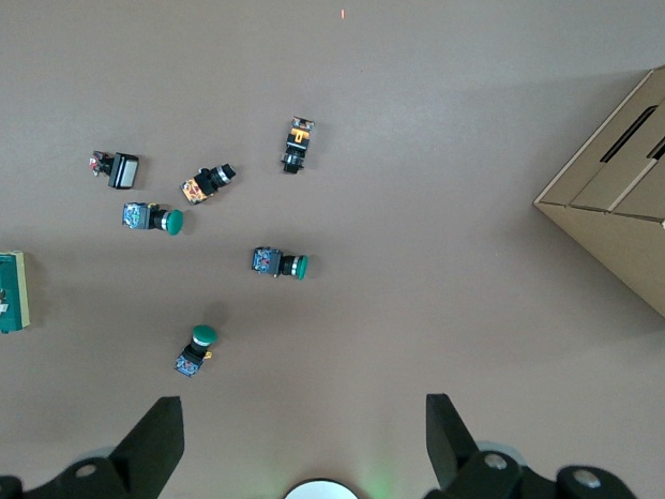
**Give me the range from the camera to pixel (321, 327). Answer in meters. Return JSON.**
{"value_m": 0.657}

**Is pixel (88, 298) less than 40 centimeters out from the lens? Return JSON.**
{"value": false}

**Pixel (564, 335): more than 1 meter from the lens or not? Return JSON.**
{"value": false}

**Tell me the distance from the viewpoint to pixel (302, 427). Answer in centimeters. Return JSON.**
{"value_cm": 69.1}

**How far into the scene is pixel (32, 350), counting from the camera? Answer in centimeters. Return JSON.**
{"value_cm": 67.1}

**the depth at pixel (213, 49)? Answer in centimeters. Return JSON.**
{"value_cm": 58.2}

